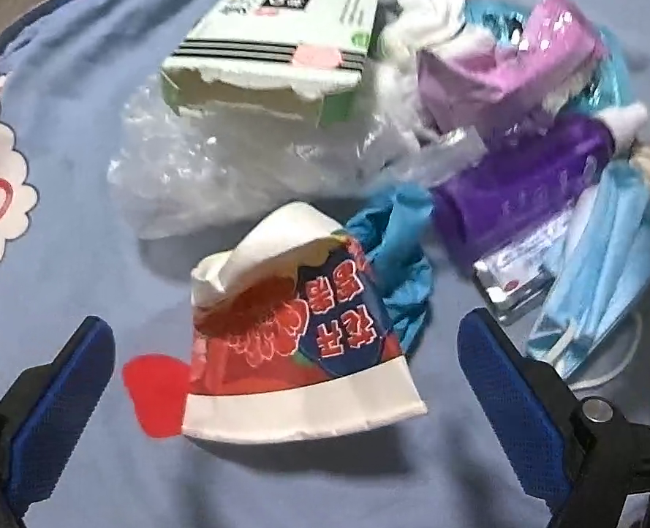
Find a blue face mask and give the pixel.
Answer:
(608, 261)

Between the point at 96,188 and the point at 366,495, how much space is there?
0.613 ft

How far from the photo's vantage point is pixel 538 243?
17.5 cm

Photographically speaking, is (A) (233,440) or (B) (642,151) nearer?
(A) (233,440)

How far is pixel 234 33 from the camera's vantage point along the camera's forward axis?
0.153m

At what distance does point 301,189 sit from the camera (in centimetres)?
16.0

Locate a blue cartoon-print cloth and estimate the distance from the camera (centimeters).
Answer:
(155, 502), 16.2 centimeters

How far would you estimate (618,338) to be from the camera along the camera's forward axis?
6.58 inches

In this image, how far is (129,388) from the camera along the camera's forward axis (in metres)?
0.175

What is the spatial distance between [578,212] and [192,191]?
0.514 feet

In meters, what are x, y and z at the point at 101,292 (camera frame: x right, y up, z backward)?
(-0.100, -0.015, -0.187)

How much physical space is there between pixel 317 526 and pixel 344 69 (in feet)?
0.561

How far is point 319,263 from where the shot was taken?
0.143 metres

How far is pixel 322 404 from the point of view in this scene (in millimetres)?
136

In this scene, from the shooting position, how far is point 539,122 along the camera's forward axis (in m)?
0.171

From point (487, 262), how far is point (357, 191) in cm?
6.3

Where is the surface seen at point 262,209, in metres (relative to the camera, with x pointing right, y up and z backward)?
(-0.024, 0.021, -0.169)

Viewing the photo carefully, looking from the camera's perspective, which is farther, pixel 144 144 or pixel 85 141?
pixel 85 141

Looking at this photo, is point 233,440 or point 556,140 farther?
point 556,140
